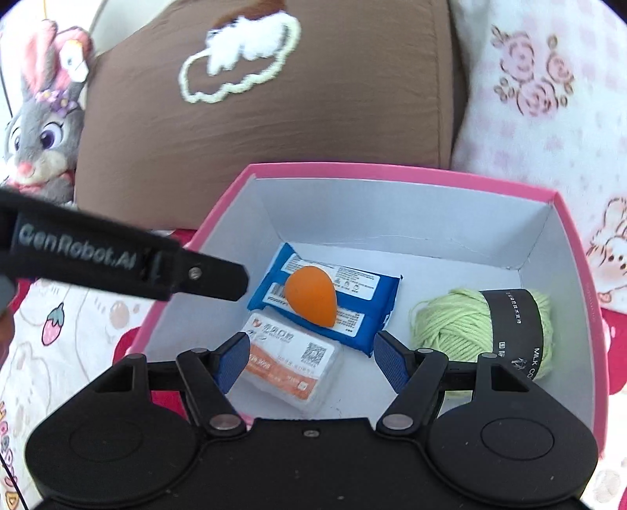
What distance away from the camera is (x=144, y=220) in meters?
0.390

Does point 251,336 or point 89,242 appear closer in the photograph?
point 89,242

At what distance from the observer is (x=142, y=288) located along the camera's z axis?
77 millimetres

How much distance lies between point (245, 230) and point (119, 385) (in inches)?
8.56

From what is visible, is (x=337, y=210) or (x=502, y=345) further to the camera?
(x=337, y=210)

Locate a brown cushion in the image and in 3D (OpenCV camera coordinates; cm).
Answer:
(274, 110), at (-3.1, -14.3, 23.0)

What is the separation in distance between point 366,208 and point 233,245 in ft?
0.418

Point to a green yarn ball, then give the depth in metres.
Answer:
(463, 330), 0.165 metres

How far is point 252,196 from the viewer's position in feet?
0.904

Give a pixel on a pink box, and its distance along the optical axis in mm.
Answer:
(392, 175), 227 mm

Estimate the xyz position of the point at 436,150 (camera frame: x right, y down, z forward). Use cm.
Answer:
(11.2, -10.8, 22.5)

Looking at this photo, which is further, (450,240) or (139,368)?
(450,240)

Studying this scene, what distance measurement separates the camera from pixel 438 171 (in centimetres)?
20.9

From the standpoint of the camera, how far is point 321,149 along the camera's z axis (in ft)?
0.790

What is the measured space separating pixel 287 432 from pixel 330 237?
27.0 centimetres

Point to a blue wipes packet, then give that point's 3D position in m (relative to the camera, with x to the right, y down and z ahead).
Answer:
(376,302), at (0.059, 0.027, 0.252)

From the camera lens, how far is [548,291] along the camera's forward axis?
0.183 meters

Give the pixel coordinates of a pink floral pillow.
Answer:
(549, 98)

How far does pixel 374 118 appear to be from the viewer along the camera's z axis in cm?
21.2

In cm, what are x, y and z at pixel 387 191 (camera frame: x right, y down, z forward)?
(6.7, -7.0, 24.1)

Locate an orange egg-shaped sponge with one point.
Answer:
[310, 300]

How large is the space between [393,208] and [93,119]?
50.7 cm

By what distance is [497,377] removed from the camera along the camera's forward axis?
0.236ft
